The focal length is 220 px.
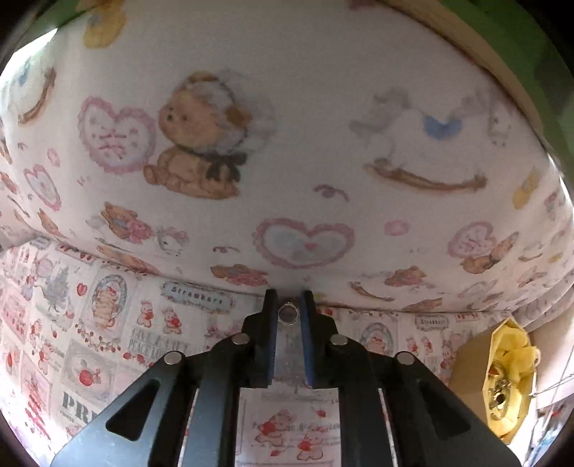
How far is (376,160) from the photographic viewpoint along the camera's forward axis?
0.048 m

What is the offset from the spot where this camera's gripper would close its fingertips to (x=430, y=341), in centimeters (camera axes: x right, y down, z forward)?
(11.4, 4.5, 0.1)

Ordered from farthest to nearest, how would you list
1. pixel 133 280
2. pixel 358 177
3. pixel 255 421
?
pixel 133 280, pixel 255 421, pixel 358 177

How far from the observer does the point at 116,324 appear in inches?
3.71

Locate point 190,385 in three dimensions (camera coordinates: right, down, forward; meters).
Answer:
(-0.035, 0.054, 0.063)

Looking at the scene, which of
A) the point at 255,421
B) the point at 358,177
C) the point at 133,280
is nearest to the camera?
the point at 358,177

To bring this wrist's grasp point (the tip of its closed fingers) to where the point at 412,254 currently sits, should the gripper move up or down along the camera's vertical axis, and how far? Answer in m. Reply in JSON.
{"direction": "up", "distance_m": 0.029}

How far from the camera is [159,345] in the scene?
0.316 feet

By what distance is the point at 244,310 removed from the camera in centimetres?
12.2

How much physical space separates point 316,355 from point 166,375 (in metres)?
0.055

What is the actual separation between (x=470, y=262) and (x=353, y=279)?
65 millimetres

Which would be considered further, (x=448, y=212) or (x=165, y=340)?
(x=165, y=340)

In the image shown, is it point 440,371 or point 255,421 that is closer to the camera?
point 255,421

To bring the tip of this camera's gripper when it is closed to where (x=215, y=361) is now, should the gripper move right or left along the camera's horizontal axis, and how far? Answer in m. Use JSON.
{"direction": "left", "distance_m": 0.024}

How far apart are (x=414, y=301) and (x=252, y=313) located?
0.105 m

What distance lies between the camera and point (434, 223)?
0.064 m

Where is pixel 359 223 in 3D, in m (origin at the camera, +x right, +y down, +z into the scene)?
(0.024, -0.005, 0.068)

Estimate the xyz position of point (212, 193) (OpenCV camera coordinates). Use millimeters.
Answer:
(-21, -13, 61)

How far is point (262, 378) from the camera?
0.221 ft

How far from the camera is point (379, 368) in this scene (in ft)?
0.223

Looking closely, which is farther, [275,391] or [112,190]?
[275,391]

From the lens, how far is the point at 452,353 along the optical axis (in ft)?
0.420

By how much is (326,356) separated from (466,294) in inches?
4.78

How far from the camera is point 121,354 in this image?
0.281 ft

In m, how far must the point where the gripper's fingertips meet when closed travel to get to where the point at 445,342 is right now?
0.143

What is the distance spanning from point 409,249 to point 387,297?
0.174 ft

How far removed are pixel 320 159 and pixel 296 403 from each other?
119 millimetres
